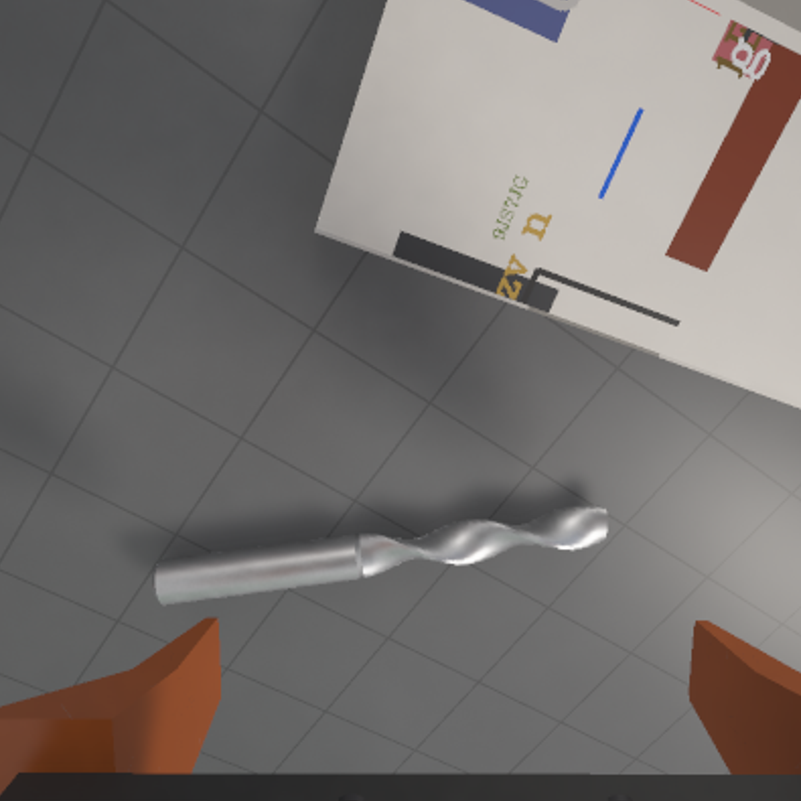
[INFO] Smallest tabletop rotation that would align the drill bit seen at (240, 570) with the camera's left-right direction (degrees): 6
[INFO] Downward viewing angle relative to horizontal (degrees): 66
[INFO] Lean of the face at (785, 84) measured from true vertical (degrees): 90
